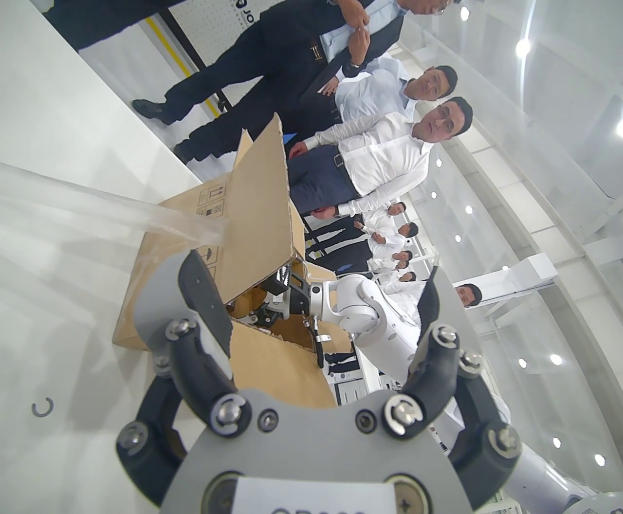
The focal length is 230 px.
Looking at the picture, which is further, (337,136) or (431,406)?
(337,136)

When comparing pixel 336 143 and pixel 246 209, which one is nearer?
pixel 246 209

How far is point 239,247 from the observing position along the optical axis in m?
0.253

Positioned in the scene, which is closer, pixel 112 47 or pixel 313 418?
pixel 313 418

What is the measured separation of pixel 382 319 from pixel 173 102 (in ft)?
5.490

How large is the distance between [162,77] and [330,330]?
2.008 meters

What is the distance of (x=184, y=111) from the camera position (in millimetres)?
1371

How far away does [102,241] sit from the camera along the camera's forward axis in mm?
300

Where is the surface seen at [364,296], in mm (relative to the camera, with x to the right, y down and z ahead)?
(91, 71, 431)

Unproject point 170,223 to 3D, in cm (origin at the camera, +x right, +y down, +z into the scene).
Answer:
(-15.4, -3.7, 24.2)

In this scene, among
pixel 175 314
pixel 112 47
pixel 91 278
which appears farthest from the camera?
pixel 112 47

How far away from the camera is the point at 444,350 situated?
73 mm

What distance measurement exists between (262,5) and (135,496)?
2448 millimetres

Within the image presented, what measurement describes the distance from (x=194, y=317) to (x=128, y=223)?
0.203 meters

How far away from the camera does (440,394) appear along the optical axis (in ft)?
0.210

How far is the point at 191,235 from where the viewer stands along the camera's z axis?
25.3cm

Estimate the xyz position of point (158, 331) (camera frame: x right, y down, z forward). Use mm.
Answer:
(-54, 25, 78)

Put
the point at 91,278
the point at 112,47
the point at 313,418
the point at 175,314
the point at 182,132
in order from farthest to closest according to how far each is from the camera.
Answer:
the point at 182,132
the point at 112,47
the point at 91,278
the point at 175,314
the point at 313,418

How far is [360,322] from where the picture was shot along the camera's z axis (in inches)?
16.95

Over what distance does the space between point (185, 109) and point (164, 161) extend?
49.32 inches

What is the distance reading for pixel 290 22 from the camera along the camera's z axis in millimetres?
1033

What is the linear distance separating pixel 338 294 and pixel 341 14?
1336mm

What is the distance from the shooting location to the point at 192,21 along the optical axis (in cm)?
154.5
